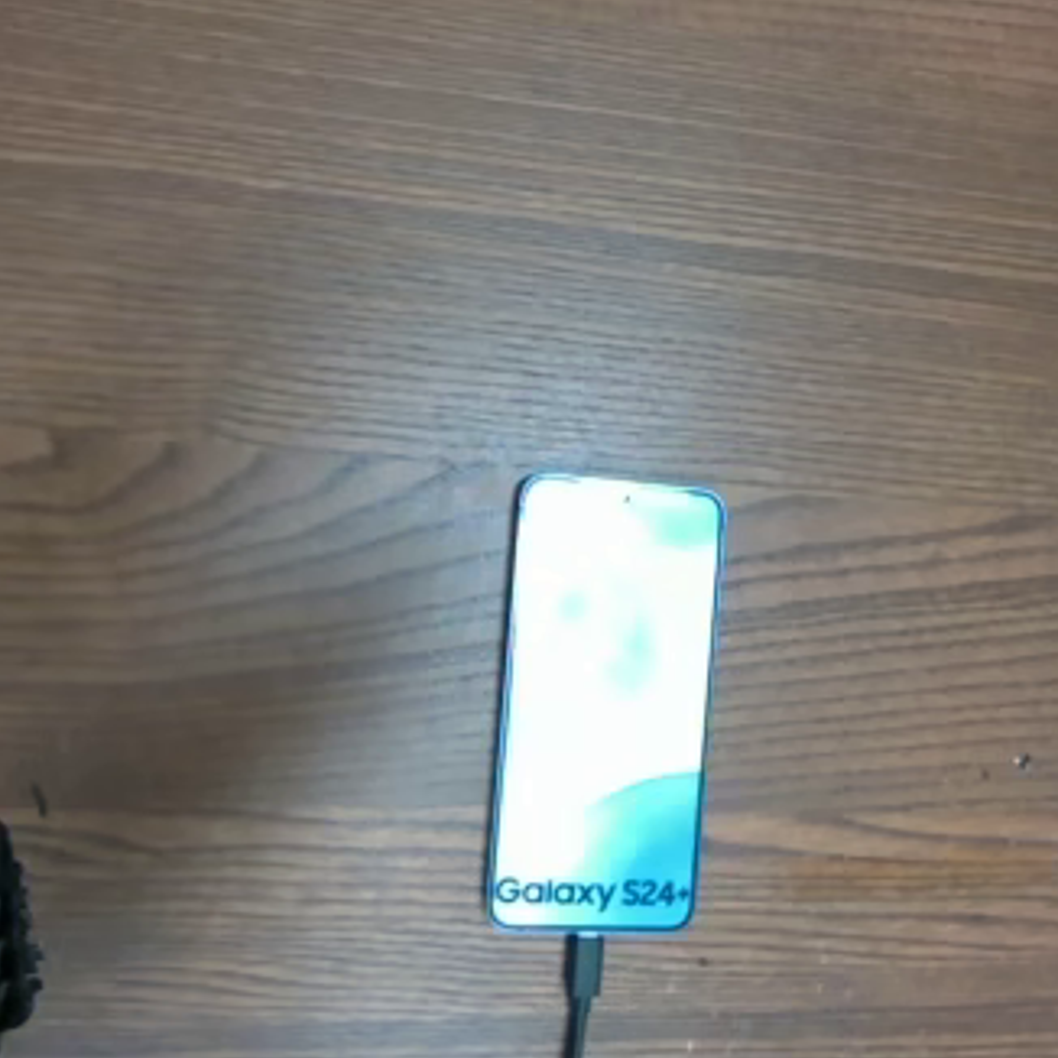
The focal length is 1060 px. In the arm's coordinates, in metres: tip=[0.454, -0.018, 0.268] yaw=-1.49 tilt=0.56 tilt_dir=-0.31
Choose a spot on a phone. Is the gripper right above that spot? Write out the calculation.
Phone: at (621, 540)
Going straight down, the gripper lands at: (346, 650)
Error right in the image ≈ 0.094 m
Error up in the image ≈ 0.039 m
Image right, in the arm's axes = (cos(yaw), sin(yaw)) = (cos(-1.49), sin(-1.49)) = (0.081, -0.997)
Image up, in the arm's axes = (-sin(yaw), cos(yaw)) = (0.997, 0.081)
Move = error right * image right + error up * image up = 0.094 * (0.081, -0.997) + 0.039 * (0.997, 0.081) = (0.046, -0.091) m
Goal = tip + move = (0.454, -0.018) + (0.046, -0.091) = (0.500, -0.109) m
Length of the move = sqrt(0.046^2 + (-0.091)^2) = 0.102 m
Lined up (within 0.02 m)? 0.102 >= 0.02, so no
